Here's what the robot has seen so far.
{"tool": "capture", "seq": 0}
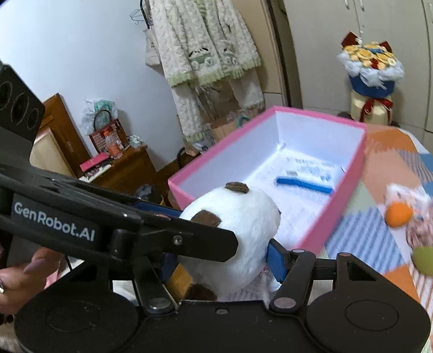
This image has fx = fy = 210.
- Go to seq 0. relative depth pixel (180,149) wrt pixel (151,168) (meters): 0.5
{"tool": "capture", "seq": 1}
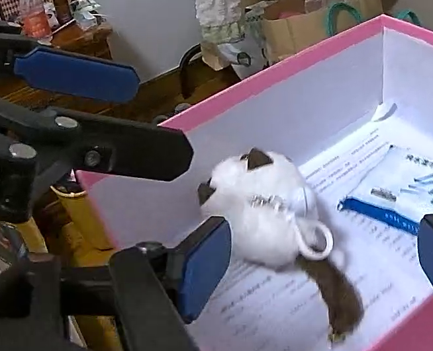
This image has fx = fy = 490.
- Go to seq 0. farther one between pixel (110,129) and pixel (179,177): pixel (110,129)
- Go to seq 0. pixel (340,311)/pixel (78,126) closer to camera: pixel (340,311)
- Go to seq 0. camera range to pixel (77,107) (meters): 1.2
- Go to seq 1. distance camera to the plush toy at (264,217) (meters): 0.3
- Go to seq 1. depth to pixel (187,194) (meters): 0.4
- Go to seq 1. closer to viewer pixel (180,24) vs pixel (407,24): pixel (407,24)
